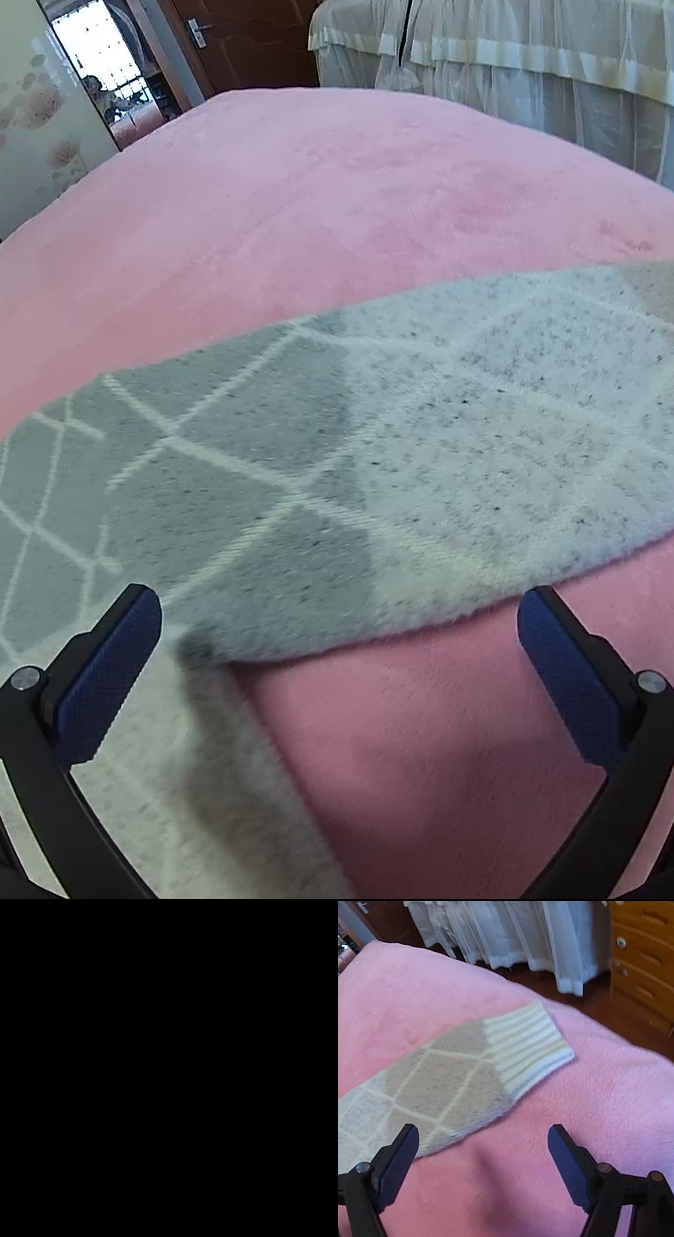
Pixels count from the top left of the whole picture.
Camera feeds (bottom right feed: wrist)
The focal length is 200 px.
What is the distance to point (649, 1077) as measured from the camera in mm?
126

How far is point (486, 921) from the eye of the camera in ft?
2.523

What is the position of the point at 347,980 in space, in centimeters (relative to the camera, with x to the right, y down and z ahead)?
(-67.2, -39.6, 61.2)

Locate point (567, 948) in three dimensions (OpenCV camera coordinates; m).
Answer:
(0.249, -0.458, 0.644)

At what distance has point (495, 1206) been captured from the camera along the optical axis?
0.122 metres

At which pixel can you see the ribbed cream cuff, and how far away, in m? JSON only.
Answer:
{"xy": [525, 1048], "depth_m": 0.166}

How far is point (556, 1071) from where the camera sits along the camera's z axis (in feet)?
0.506

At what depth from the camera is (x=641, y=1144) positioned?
10.7 centimetres

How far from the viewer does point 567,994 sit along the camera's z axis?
859 millimetres

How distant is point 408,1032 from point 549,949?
2.411 ft

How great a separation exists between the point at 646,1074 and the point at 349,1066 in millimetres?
396

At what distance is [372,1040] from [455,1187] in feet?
0.864

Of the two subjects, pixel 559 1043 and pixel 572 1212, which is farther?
pixel 559 1043

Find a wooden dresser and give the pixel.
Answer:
(654, 931)

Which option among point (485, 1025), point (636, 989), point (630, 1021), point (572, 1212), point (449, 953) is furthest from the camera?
point (449, 953)

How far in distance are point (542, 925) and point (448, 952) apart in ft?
2.845

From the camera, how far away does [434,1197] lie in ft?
0.444

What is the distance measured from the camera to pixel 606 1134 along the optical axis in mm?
121
